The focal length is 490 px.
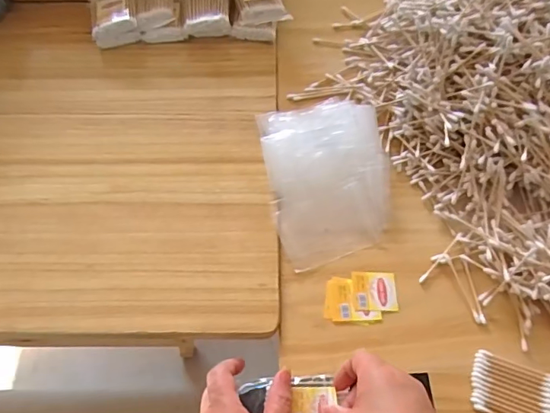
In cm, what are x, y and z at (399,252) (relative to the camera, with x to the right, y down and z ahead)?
(12.5, 4.7, 50.0)

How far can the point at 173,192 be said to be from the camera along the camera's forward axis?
52.2 centimetres

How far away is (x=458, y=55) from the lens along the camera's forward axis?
53.0cm

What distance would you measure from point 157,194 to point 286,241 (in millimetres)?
145

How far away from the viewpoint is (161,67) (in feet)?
2.024

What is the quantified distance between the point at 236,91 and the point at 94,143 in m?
0.176

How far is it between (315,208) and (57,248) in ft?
0.861

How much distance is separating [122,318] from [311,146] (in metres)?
0.258

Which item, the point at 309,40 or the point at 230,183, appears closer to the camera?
the point at 230,183

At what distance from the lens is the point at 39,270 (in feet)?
1.544

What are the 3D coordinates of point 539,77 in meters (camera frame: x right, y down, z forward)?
(0.261, -0.127, 0.499)

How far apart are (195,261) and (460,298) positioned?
0.259m

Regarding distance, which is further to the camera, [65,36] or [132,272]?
[65,36]

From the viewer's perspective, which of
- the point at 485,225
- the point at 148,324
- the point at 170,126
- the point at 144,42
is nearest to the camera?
the point at 148,324

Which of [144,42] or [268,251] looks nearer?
[268,251]

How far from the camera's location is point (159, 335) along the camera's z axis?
17.74 inches

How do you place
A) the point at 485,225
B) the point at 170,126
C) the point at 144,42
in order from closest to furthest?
the point at 485,225, the point at 170,126, the point at 144,42

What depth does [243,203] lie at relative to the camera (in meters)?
0.517

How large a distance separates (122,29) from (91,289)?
327mm

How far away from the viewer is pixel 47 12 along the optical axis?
0.648 m

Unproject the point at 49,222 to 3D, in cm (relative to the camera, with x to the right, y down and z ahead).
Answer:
(-22.8, 1.7, 49.0)

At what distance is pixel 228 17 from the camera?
611 millimetres

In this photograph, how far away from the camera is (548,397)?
43.4 centimetres
